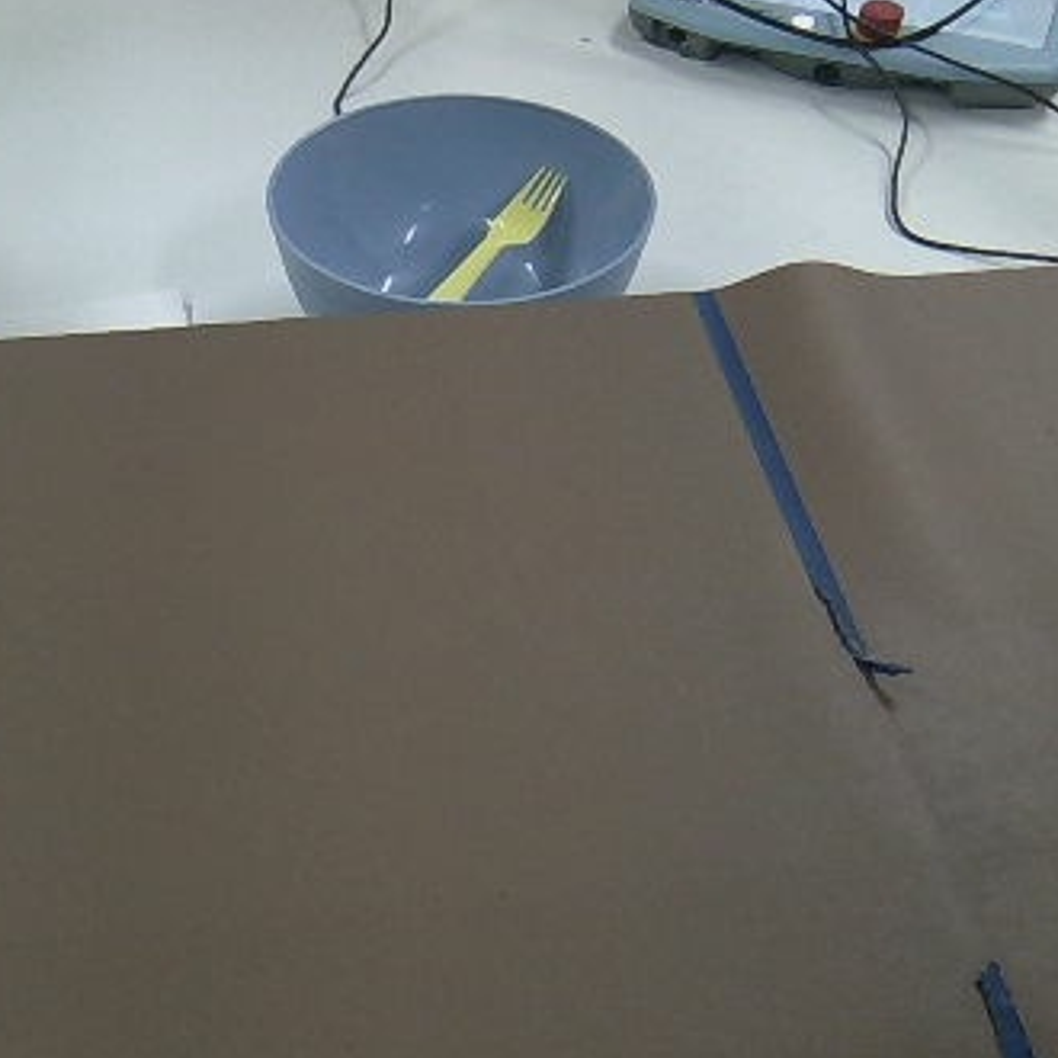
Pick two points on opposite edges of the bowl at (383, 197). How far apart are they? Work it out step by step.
Actual span ≈ 19.5 cm
Edges: (271, 213), (651, 188)
Apparent span = √((651 − 271)² + (213 − 188)²) = 381 px
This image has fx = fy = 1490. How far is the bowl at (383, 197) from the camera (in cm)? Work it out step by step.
Distance from the camera = focal length × actual span ÷ apparent span = 1490 × 19.5 ÷ 381 = 76.3 cm
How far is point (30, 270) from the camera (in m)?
0.88
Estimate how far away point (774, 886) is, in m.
0.48
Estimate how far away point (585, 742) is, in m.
0.52
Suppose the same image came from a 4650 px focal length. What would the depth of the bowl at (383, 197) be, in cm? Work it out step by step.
Distance from the camera = focal length × actual span ÷ apparent span = 4650 × 19.5 ÷ 381 = 238.0 cm
